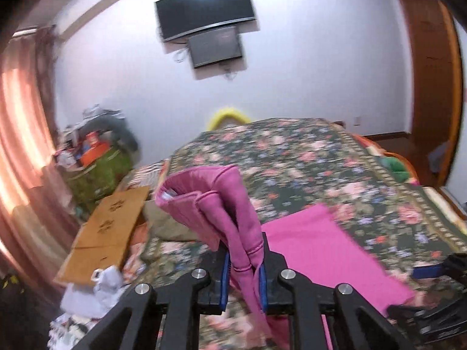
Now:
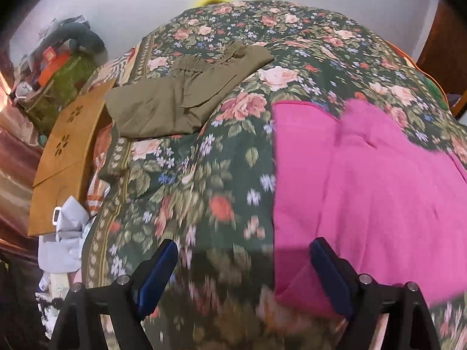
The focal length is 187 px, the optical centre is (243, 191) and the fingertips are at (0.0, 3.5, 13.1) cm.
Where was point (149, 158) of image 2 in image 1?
[173, 253]
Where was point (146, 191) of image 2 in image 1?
[170, 272]
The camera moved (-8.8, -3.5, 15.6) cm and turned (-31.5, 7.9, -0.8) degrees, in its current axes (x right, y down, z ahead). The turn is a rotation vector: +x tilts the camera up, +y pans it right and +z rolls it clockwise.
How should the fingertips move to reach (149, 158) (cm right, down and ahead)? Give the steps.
Same point in image 1: (173, 253)
Lens distortion: too large to triangulate
Depth: about 26.0 cm
Right of the camera: about -14.6 cm
Down from the camera: about -5.1 cm
Offset = (right, down, depth) - fingertips = (-14.6, -5.1, 26.0) - (0.0, 3.5, 13.1) = (-14.6, -8.6, 12.9) cm
Is that point where the fingertips would close? no
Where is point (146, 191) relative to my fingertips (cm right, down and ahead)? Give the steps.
Same point in image 1: (170, 272)
Lens distortion: too large to triangulate
Depth: about 25.5 cm
Right of the camera: about -14.7 cm
Down from the camera: about -0.1 cm
Offset = (right, down, depth) - fingertips = (-14.7, -0.1, 25.5) - (0.0, 3.5, 13.1) = (-14.7, -3.6, 12.4) cm
Is that point where the fingertips would close? no
